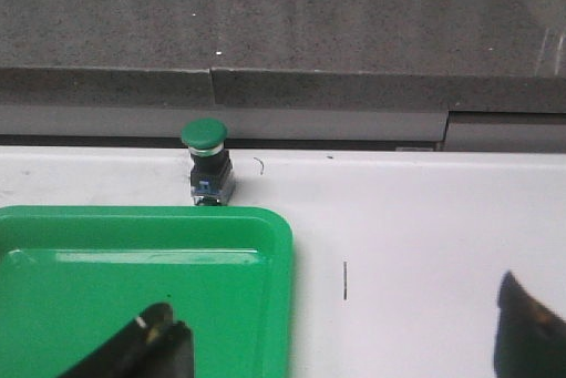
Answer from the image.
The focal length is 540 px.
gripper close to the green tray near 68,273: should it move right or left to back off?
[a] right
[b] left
[a] right
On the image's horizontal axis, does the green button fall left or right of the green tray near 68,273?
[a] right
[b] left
[a] right
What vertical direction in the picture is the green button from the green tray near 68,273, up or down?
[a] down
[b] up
[b] up
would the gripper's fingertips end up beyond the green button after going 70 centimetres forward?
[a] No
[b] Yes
[b] Yes
